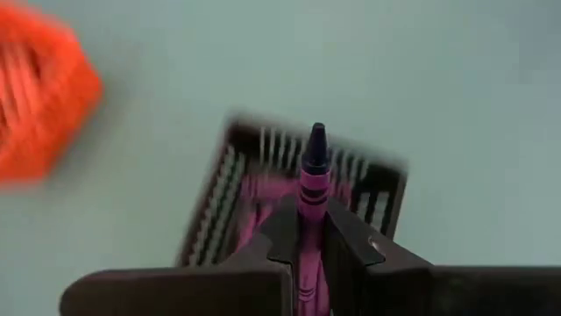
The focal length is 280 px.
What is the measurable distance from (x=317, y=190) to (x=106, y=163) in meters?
0.171

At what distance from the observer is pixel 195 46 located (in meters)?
0.221

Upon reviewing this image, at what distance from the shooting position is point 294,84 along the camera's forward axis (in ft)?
0.722

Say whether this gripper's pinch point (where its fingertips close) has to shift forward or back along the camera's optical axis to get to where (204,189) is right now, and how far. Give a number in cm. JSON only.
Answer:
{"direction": "forward", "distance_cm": 8.6}

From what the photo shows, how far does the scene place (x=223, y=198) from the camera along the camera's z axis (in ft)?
0.638

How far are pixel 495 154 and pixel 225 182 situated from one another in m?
0.209

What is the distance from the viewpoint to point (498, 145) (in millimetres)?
223

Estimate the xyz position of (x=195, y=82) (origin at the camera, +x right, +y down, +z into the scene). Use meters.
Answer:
(-0.067, -0.059, 0.214)

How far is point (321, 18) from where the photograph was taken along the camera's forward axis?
23.5 cm

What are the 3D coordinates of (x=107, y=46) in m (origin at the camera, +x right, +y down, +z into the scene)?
(-0.134, -0.087, 0.214)

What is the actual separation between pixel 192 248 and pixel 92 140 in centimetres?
10.4

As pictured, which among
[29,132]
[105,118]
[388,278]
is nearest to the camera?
[388,278]

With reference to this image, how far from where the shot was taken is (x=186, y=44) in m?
0.220

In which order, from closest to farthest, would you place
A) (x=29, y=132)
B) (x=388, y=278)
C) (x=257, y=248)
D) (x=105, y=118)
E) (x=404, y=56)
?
(x=388, y=278) < (x=257, y=248) < (x=29, y=132) < (x=105, y=118) < (x=404, y=56)

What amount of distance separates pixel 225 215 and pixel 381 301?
0.501 feet

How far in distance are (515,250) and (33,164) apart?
33.9 cm

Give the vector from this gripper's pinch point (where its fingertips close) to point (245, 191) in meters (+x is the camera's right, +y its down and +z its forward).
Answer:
(-0.036, 0.002, 0.086)

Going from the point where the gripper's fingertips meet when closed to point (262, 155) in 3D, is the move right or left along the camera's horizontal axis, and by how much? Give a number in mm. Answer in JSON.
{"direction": "left", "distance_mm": 25}

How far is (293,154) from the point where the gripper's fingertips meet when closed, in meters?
0.096

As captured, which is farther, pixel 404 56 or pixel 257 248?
pixel 404 56

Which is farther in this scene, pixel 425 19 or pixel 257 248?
pixel 425 19

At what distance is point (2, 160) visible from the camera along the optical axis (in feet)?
0.544

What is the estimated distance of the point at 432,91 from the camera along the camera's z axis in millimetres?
229

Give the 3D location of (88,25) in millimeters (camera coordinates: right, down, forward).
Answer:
(-150, -105, 217)

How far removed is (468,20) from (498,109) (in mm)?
83

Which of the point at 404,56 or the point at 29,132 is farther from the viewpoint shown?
the point at 404,56

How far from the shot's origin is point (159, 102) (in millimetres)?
208
